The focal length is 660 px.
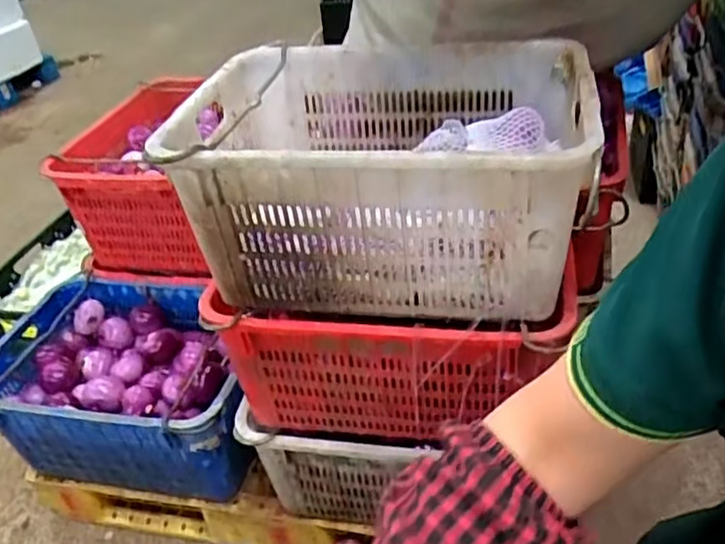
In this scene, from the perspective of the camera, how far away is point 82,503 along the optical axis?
5.076 ft

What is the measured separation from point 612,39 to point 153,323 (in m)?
1.165

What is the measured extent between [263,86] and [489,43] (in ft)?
1.290

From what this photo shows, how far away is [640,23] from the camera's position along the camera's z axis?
122.6 centimetres

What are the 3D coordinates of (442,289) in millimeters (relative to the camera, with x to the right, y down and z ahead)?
(113, 25, 926)

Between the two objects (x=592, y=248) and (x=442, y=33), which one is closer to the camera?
(x=442, y=33)

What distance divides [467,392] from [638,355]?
74.0 centimetres

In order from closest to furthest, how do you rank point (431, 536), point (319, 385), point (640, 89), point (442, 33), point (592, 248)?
1. point (431, 536)
2. point (319, 385)
3. point (442, 33)
4. point (592, 248)
5. point (640, 89)

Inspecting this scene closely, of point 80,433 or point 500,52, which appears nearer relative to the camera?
point 500,52

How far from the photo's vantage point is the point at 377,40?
1.061 metres

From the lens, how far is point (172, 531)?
5.006 feet

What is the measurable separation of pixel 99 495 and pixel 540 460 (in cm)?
139.6

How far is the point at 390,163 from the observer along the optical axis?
0.781 m

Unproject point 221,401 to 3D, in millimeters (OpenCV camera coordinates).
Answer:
(-263, 241, 1238)

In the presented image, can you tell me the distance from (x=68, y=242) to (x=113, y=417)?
1.084m

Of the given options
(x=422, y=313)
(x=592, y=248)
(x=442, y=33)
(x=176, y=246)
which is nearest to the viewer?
(x=422, y=313)

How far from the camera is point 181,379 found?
1.425m

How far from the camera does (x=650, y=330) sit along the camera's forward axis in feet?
0.947

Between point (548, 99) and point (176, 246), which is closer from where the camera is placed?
point (548, 99)

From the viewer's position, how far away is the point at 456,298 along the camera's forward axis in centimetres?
93.1

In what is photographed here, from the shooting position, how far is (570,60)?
1031mm

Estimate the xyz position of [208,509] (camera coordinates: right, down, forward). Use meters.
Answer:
(-0.330, 0.509, 1.426)

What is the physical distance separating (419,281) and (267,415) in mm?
432
